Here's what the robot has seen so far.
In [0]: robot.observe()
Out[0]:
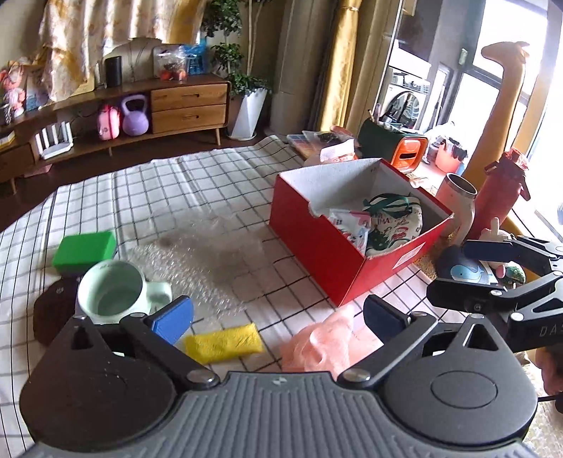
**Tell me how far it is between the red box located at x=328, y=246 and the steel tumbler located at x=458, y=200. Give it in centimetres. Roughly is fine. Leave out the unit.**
35

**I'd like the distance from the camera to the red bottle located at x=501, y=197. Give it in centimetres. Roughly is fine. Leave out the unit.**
46

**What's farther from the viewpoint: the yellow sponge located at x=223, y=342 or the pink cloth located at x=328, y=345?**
yellow sponge

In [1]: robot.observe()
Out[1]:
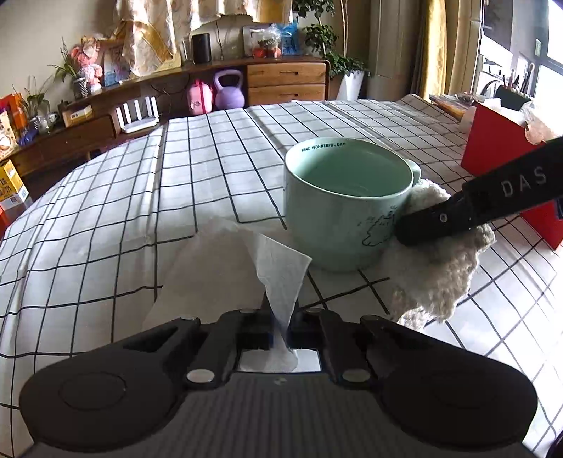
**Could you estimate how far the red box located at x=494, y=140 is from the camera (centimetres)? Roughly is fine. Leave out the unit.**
26

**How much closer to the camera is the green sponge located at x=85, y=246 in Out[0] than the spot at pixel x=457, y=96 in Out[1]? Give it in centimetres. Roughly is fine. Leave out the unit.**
20

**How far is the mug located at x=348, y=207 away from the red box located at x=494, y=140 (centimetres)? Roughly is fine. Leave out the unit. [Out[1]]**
31

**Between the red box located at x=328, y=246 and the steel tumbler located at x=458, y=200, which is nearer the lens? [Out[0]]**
red box

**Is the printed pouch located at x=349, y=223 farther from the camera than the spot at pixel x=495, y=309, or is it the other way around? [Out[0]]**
printed pouch located at x=349, y=223

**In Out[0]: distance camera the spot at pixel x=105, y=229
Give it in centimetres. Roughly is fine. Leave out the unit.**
41

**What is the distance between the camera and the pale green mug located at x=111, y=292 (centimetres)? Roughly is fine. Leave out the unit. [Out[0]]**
29

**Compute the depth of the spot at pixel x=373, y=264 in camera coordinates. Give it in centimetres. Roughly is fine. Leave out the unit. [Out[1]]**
19

